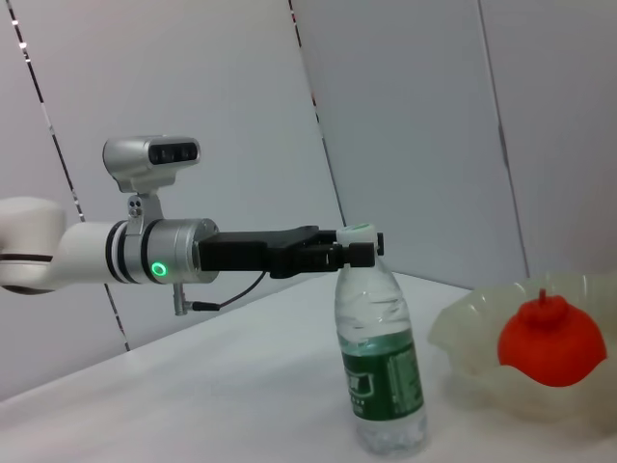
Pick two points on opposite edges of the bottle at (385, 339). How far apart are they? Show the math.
True span ~ 5.7 cm
Edge pixels: (341, 347), (412, 335)
Span in pixels = sqrt((412 - 341)**2 + (347 - 335)**2) = 72 px
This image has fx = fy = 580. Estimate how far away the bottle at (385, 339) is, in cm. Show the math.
Depth = focal length * true span / span in pixels = 580 * 5.7 / 72 = 45.9 cm
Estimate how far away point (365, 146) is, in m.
0.885
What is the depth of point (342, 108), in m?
0.907
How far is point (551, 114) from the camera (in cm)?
57.6
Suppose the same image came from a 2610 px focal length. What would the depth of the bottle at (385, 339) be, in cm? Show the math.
Depth = focal length * true span / span in pixels = 2610 * 5.7 / 72 = 206.6 cm
